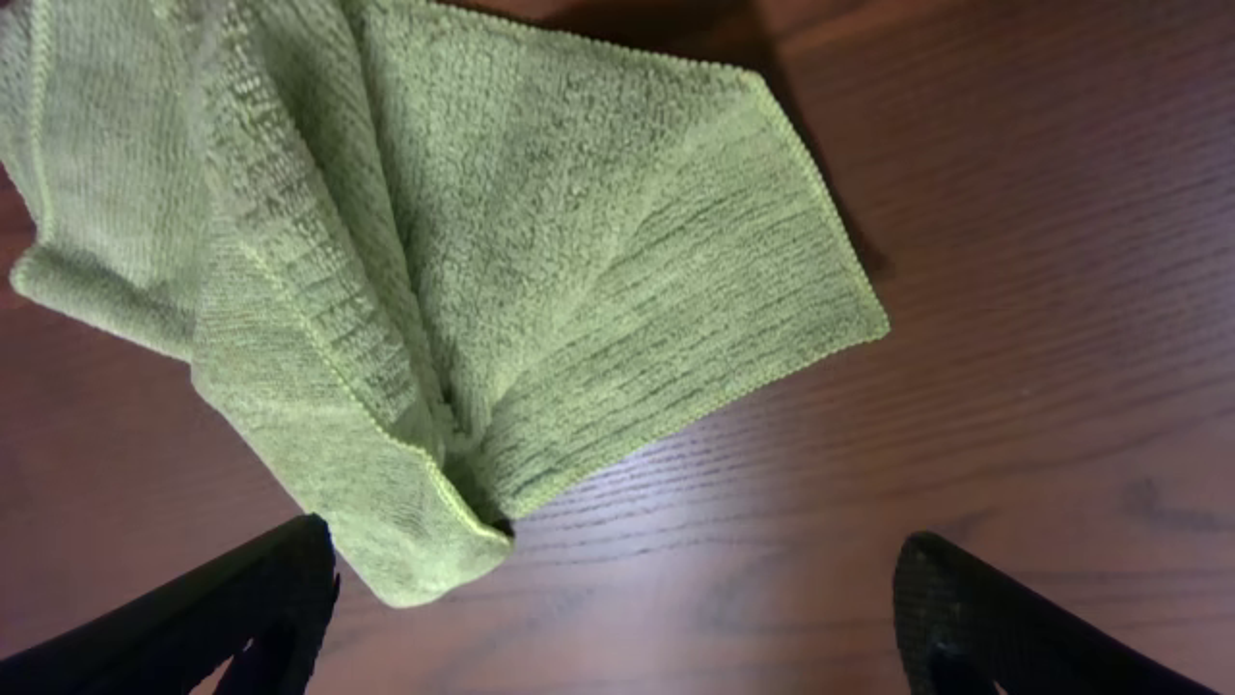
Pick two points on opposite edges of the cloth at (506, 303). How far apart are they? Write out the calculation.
Physical span ≈ 26.2 cm
Endpoints: (39, 303), (877, 303)
Span in pixels = 877 − 39 = 838 px
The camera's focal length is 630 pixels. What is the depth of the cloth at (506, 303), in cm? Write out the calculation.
Depth = focal length × physical span / span in pixels = 630 × 26.2 / 838 = 19.7 cm
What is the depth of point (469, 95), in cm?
17.5
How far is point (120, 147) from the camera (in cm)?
17.8
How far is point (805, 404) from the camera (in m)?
0.222
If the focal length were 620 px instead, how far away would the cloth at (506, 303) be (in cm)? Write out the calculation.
Depth = focal length × physical span / span in pixels = 620 × 26.2 / 838 = 19.4 cm
